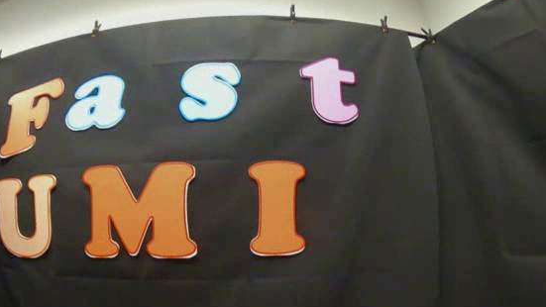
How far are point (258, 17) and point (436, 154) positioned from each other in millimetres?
1020

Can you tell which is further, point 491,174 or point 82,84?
point 82,84

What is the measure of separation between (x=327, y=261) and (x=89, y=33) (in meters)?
1.567

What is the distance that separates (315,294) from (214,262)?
349 millimetres

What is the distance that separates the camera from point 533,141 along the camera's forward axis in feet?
2.584

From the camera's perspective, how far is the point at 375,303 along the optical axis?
0.938 m

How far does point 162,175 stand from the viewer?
103.2 cm

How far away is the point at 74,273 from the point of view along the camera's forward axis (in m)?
0.900

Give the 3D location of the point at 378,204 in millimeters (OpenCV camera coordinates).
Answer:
(363, 192, 1070)

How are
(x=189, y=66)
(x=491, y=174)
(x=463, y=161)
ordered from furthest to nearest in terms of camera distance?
(x=189, y=66)
(x=463, y=161)
(x=491, y=174)

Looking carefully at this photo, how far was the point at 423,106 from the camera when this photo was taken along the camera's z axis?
1266 mm

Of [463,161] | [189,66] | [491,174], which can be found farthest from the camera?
[189,66]

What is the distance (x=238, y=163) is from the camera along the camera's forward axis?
1076 mm

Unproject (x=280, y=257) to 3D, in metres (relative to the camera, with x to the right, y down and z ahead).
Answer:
(0.024, 0.376, 0.975)

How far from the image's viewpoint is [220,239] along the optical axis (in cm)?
98.0

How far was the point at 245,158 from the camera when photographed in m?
1.086

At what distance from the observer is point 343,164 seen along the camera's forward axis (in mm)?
1117

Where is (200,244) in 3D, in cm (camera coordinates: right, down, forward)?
(-23.2, 31.9, 96.9)

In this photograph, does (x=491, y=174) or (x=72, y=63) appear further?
(x=72, y=63)

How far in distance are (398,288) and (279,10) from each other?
5.030 ft

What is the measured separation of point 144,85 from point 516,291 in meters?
1.512

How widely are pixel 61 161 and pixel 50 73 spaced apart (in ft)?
1.796
